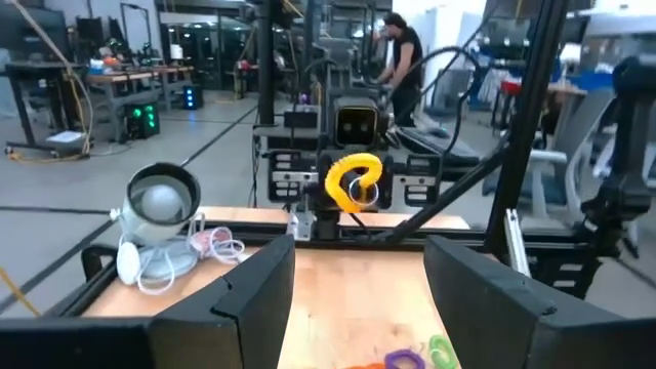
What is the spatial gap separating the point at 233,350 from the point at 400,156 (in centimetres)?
32.3

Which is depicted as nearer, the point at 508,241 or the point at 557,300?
the point at 557,300

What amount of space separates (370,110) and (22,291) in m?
2.294

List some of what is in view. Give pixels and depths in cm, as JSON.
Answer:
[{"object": "table", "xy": [354, 292], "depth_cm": 56.6}]

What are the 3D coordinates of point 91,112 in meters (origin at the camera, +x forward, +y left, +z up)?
(4.003, 2.911, 0.922)

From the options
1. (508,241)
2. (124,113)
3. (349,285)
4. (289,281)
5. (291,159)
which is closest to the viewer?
(289,281)

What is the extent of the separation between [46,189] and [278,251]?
12.451 feet

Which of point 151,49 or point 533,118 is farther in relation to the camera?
point 151,49

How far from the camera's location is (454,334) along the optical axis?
0.087 m

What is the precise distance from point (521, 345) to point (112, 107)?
17.228 ft

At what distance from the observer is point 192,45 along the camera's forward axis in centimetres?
533.5

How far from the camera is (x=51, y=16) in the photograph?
3.645m

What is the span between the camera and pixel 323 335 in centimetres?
47.5

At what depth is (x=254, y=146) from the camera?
1145mm

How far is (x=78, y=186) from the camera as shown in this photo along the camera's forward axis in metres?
3.040

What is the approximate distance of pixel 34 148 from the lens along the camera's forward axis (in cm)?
363.6

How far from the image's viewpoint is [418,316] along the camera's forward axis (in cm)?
52.1

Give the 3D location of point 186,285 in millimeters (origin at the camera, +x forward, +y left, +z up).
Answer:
(557, 244, -165)
